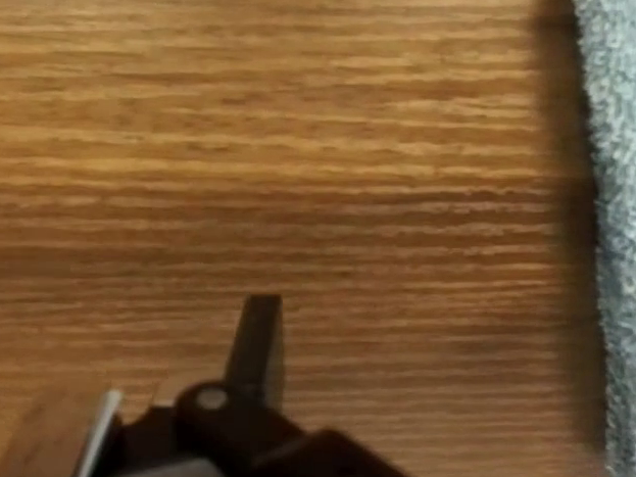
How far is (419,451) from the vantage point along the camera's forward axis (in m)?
0.20

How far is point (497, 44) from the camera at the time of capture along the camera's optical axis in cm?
17.7

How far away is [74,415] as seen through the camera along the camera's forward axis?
11.0cm

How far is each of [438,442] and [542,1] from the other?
0.12 m

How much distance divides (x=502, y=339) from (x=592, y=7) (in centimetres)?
8.5

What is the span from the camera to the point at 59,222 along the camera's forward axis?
181mm

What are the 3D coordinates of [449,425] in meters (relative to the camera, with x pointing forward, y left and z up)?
(0.199, -0.035, -0.050)

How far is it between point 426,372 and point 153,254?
0.08 metres

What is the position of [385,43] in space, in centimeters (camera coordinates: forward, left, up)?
(17.6, -1.6, 4.6)

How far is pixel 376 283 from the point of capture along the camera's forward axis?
0.19m

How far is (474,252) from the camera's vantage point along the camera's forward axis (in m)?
0.19

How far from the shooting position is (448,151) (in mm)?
183

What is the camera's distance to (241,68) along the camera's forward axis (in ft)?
0.58

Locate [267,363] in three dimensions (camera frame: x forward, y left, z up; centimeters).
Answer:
(12.8, 0.8, -2.1)

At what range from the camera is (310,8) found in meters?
0.17

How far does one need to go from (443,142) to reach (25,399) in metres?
0.12

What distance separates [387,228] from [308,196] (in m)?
0.02

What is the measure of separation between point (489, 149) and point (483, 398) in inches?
2.62
